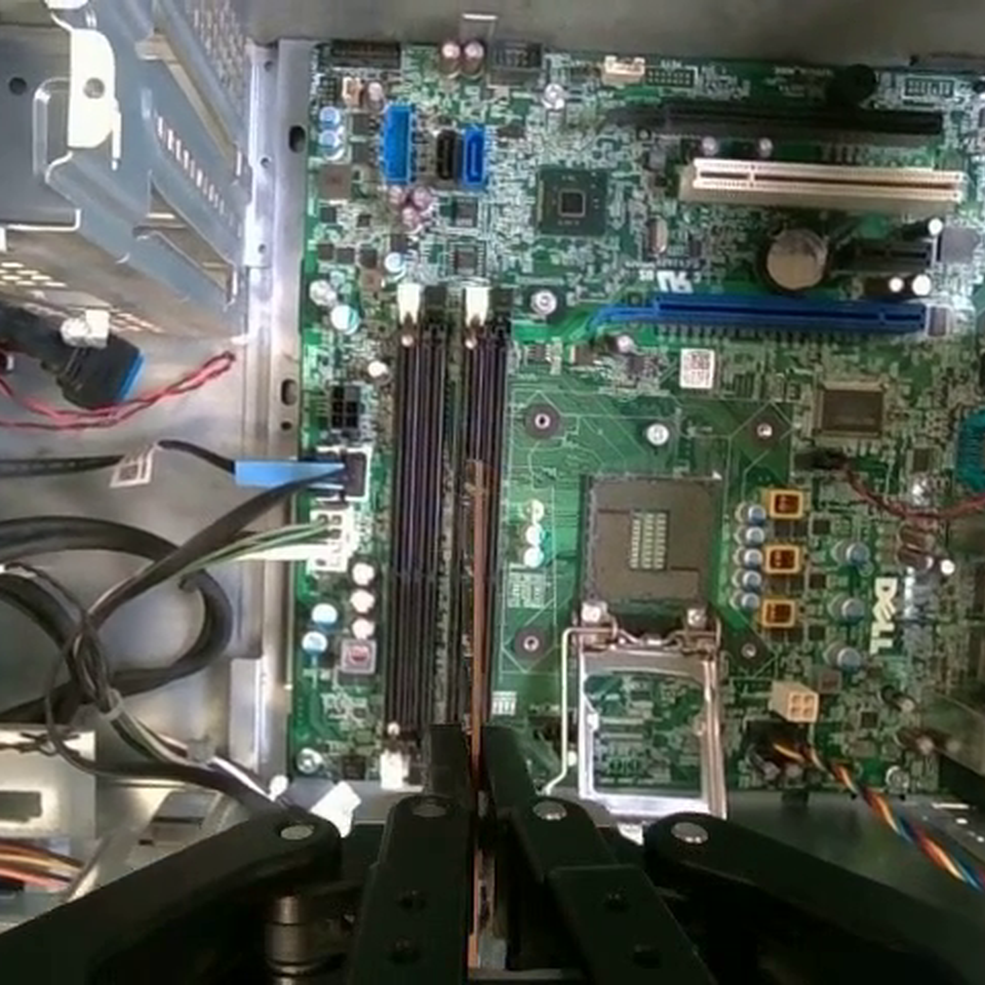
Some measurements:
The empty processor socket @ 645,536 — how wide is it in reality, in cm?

It's about 4.3 cm across.

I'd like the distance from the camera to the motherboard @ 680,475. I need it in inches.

About 10.7 in from the camera.

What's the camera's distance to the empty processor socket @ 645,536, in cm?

27.3 cm or so.

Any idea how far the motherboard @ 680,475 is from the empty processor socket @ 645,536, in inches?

The distance is about 0.9 in.

